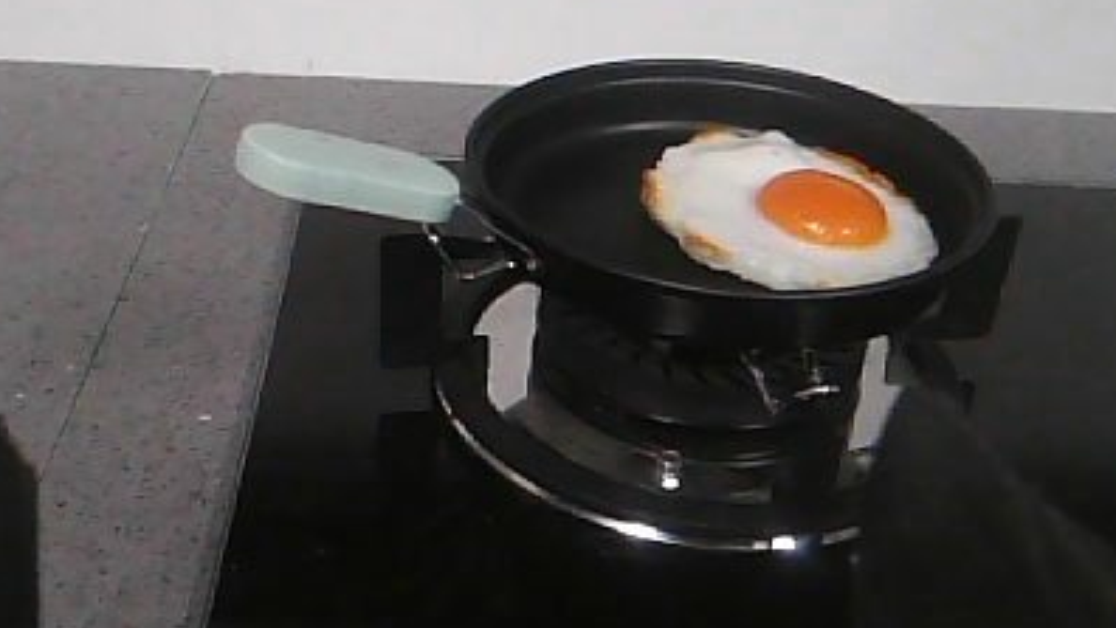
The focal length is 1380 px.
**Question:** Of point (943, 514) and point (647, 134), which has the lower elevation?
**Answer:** point (647, 134)

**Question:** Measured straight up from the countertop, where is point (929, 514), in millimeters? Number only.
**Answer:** 212

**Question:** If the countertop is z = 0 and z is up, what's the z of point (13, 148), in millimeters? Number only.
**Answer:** 0

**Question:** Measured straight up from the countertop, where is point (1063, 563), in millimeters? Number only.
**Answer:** 220

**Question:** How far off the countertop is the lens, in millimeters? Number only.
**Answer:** 278

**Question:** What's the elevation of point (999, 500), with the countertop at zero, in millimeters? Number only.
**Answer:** 219

